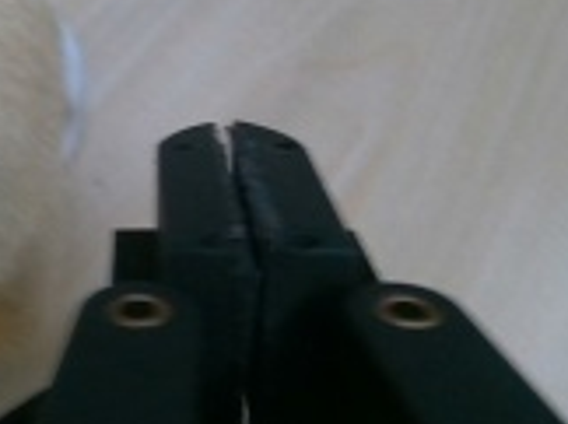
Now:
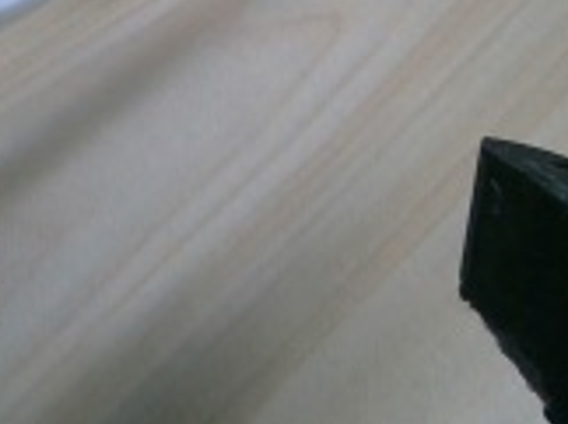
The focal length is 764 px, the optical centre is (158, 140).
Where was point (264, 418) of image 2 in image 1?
out of view
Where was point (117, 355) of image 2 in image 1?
out of view
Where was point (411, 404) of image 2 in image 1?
out of view
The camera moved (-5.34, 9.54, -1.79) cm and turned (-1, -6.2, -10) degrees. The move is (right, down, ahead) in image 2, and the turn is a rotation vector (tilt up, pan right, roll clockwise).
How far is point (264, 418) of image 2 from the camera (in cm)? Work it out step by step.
Match in image 1: out of view, so can't triangulate
Estimated depth ≈ 13.6 cm
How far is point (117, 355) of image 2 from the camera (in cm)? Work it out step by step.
Match in image 1: out of view, so can't triangulate
Estimated depth ≈ 14.0 cm
